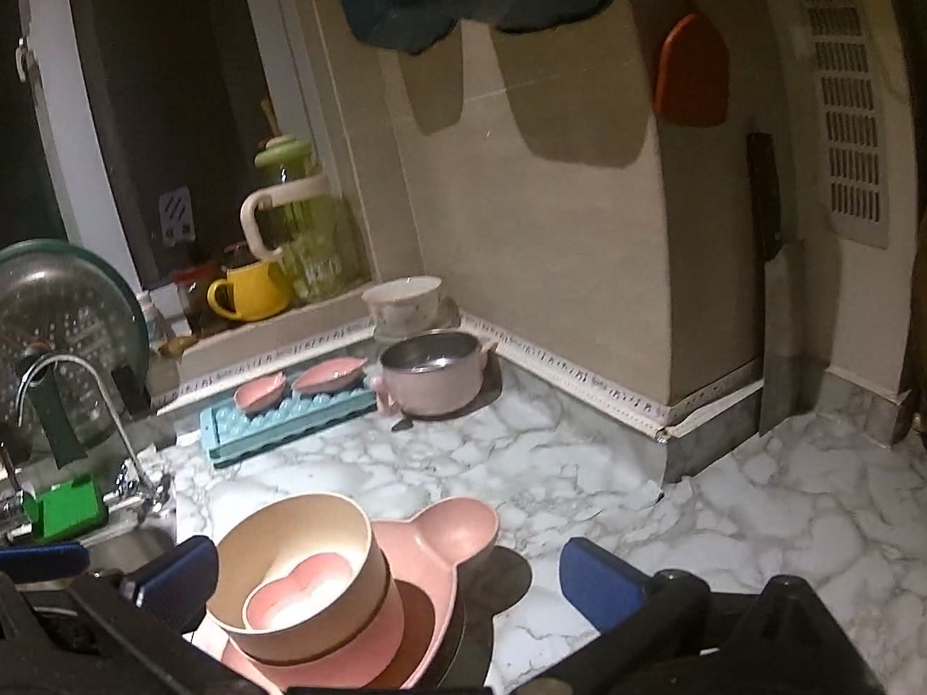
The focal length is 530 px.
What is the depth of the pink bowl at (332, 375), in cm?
73.2
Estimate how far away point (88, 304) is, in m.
0.63
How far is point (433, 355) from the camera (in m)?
0.69
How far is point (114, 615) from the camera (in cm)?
7.2
